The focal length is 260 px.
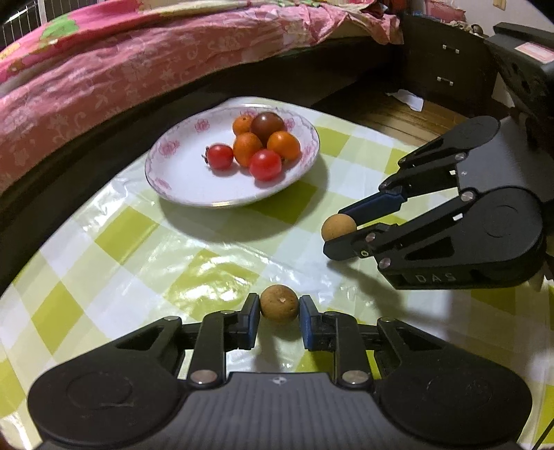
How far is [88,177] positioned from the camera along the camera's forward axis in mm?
241

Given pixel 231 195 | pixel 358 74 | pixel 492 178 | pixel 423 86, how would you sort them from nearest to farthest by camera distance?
pixel 492 178 < pixel 231 195 < pixel 358 74 < pixel 423 86

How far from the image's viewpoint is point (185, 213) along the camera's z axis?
0.235m

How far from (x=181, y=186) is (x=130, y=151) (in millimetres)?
117

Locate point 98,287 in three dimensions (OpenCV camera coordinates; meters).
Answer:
(-0.158, 0.043, 0.182)

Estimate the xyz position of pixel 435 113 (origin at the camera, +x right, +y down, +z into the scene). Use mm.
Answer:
(777, -618, 984)

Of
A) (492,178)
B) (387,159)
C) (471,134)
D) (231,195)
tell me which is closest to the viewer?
(492,178)

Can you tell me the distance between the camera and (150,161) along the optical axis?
238 millimetres

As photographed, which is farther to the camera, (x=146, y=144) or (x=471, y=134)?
(x=146, y=144)

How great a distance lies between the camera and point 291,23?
15.27 inches

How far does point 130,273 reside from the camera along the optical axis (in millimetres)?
193

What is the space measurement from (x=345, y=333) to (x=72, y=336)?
211 millimetres

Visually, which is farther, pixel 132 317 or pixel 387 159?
pixel 387 159

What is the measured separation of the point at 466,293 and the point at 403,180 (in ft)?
0.364

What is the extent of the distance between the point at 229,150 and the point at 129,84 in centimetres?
17.1

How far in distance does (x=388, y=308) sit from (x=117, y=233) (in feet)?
0.823

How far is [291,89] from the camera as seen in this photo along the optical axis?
1.617 feet

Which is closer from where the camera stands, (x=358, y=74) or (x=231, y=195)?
(x=231, y=195)

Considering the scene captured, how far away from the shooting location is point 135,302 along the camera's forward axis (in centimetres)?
17.6

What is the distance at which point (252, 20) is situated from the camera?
0.329 meters

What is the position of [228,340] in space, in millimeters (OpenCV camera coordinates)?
(-21, 43, 102)

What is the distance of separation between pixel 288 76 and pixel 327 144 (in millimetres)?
290

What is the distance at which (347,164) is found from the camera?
0.880ft
